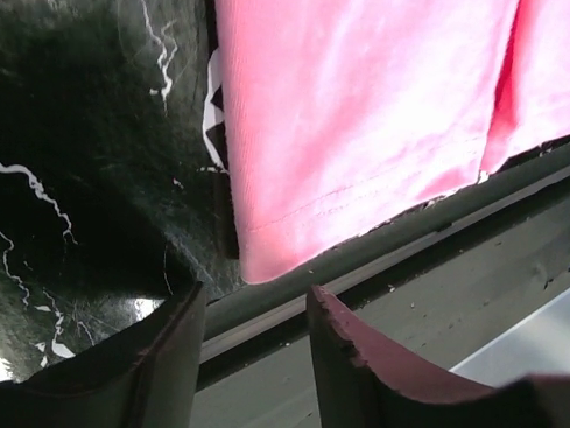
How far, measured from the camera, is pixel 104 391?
0.193 ft

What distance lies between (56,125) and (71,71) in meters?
0.012

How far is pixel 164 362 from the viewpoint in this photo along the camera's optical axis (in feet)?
0.306

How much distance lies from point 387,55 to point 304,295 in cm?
10.2

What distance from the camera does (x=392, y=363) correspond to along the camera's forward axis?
3.25 inches

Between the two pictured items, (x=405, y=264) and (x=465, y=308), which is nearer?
(x=405, y=264)

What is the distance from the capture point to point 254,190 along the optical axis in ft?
0.430

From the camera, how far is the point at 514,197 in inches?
10.63

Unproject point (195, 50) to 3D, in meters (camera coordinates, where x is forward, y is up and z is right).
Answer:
(0.110, 0.039, -0.022)

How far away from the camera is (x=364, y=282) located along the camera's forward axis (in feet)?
0.722

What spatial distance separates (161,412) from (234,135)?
0.070 meters

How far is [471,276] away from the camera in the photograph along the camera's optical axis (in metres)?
0.269

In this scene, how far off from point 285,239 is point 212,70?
5.7cm

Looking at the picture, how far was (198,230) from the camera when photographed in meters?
0.137

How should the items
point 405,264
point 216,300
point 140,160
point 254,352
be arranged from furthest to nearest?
point 405,264 > point 254,352 > point 216,300 > point 140,160

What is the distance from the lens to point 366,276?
0.720ft

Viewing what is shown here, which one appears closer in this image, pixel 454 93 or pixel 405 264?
pixel 454 93

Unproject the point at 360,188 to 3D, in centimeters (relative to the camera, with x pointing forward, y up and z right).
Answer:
(15.6, 0.9, 2.5)

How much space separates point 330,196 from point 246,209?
3.1 centimetres

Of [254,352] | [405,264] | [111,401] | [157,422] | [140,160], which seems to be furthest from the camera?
[405,264]

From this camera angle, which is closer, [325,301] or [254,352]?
[325,301]

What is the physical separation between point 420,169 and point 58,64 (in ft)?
0.407

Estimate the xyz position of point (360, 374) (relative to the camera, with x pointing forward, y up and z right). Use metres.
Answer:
(0.076, -0.027, 0.013)
